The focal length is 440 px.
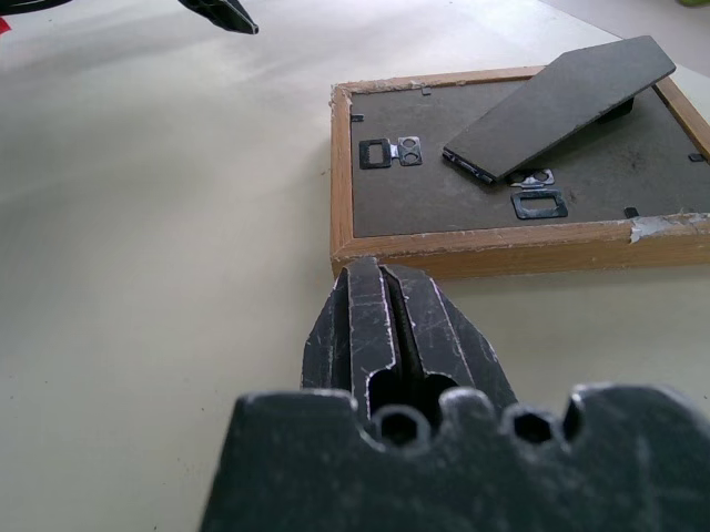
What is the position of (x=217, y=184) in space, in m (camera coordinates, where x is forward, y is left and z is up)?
(0.227, 0.068, 0.042)

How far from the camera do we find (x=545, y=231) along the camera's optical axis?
16.2cm

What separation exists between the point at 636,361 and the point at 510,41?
228mm

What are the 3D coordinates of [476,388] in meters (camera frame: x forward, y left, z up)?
(0.061, -0.018, -0.017)

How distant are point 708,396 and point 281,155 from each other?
209 millimetres

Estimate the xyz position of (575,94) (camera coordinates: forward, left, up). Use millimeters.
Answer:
(193, -101, 76)

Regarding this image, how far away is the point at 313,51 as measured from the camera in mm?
302

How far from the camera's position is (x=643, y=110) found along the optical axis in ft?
0.657

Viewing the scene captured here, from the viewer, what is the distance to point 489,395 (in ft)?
0.199

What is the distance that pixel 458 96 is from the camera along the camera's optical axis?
220mm

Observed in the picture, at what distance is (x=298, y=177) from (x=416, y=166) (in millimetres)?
64

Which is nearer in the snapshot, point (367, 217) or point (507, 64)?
point (367, 217)

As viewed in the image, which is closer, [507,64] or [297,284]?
[297,284]

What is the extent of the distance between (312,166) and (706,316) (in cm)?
18.0

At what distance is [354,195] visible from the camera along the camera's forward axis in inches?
7.32

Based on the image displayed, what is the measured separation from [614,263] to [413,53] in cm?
19.3

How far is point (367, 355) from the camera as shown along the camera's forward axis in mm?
66

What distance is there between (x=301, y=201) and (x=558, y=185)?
0.115 meters

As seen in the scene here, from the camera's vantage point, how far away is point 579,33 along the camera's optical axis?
0.928 ft

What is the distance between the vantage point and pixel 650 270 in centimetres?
17.1

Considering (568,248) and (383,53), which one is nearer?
(568,248)
